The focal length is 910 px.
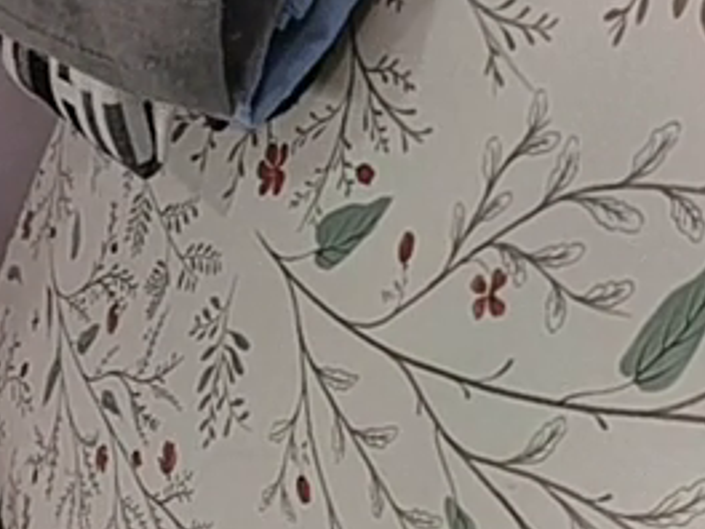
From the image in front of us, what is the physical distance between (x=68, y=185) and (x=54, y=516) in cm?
16.4

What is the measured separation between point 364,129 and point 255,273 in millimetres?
60

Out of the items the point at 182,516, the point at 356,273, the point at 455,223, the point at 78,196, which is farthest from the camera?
the point at 78,196

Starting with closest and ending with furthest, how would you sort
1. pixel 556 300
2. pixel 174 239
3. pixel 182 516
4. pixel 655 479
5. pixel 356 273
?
pixel 655 479 → pixel 556 300 → pixel 356 273 → pixel 182 516 → pixel 174 239

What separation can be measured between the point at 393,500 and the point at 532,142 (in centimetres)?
9.1

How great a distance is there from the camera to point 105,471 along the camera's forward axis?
0.342 meters

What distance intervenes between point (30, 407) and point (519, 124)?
1.021 feet

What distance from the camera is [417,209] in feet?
0.757

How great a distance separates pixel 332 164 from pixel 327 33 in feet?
0.125

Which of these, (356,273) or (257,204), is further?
(257,204)

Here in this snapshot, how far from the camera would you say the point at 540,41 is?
209mm

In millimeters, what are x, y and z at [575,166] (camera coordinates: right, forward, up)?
(48, 193, 21)

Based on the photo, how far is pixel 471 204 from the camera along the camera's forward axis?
216 millimetres

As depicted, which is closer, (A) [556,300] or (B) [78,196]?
(A) [556,300]

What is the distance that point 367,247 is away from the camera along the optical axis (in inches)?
9.59

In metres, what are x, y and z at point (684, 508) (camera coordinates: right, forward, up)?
(0.060, 0.154, -0.045)

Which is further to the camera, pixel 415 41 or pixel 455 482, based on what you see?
pixel 415 41

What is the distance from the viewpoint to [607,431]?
0.171 meters

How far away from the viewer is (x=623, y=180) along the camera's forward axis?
7.16 inches

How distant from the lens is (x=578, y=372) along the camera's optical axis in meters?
0.180

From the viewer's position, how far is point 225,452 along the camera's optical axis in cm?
27.7

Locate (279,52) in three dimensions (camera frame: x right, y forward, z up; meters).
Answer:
(-0.022, 0.256, 0.060)

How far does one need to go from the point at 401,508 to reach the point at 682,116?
0.364 ft
